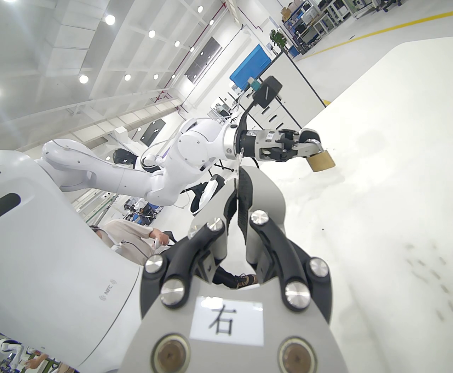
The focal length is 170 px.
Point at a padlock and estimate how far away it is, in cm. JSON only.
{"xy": [321, 161], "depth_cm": 32.0}
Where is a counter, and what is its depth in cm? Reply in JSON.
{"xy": [390, 140], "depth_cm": 27.2}
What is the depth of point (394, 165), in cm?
24.0
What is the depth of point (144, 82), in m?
4.92
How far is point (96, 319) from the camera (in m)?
0.26
